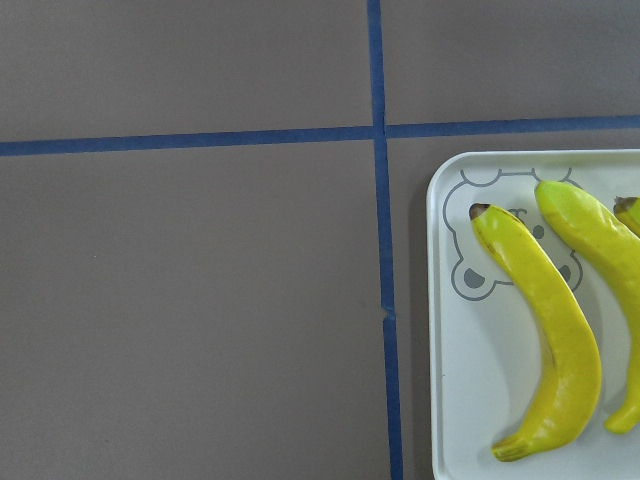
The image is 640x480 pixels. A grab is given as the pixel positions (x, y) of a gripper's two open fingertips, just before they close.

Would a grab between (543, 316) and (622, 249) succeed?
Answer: No

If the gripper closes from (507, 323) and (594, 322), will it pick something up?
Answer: Yes

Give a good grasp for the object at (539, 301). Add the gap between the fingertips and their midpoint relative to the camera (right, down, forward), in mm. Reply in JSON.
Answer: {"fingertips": [[514, 330], [590, 319]], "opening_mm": 59, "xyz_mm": [174, 62, 349]}

